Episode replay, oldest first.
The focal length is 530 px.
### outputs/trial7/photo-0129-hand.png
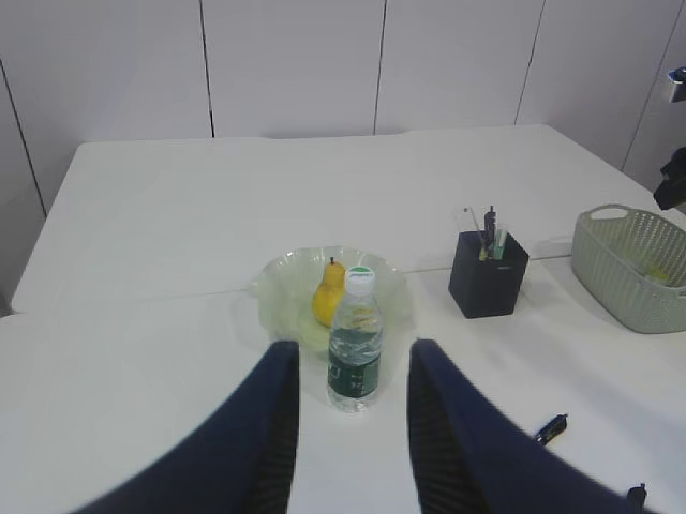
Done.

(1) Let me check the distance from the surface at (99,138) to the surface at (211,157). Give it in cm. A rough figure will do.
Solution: The distance is about 27 cm.
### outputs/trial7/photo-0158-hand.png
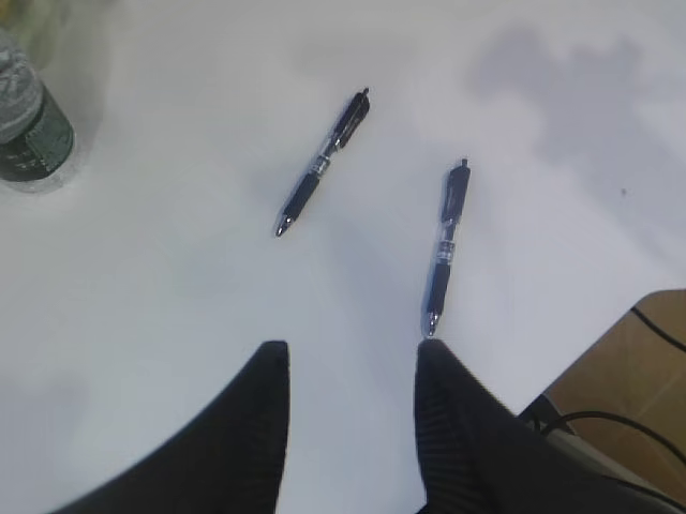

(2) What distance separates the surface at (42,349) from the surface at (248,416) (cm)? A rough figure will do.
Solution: About 31 cm, straight-line.
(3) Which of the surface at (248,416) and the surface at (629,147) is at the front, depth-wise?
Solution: The surface at (248,416) sits closer.
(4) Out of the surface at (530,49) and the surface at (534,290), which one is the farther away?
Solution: That's the surface at (530,49).
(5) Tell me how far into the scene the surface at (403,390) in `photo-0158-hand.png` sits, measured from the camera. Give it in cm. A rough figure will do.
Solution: Its depth is about 37 cm.
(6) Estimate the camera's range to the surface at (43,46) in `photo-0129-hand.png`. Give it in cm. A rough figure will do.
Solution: The camera is 107 cm from the surface at (43,46) in `photo-0129-hand.png`.
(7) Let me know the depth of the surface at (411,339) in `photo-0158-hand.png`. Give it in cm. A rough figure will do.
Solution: Looks like 38 cm.
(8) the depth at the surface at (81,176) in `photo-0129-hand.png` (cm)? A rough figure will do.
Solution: Its depth is about 108 cm.
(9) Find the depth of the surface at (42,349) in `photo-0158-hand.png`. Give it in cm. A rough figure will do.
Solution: The camera is 34 cm from the surface at (42,349) in `photo-0158-hand.png`.
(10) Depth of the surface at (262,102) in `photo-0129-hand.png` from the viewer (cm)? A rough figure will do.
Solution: 124 cm.
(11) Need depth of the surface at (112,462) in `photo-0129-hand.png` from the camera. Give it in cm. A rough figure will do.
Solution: The surface at (112,462) in `photo-0129-hand.png` sits about 55 cm away.
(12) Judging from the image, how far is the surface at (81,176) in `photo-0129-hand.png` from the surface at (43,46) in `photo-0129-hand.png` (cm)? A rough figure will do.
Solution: Roughly 27 cm.
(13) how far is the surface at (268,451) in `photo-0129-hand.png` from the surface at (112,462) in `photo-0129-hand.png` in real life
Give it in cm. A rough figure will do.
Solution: roughly 55 cm
